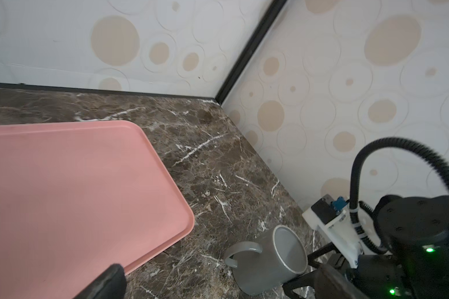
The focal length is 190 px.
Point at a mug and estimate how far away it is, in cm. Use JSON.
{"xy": [265, 262], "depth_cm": 30.5}
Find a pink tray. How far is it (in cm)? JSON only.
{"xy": [66, 201], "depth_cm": 28.0}
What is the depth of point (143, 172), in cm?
37.8
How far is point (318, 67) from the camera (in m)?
0.586
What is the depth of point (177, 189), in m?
0.386
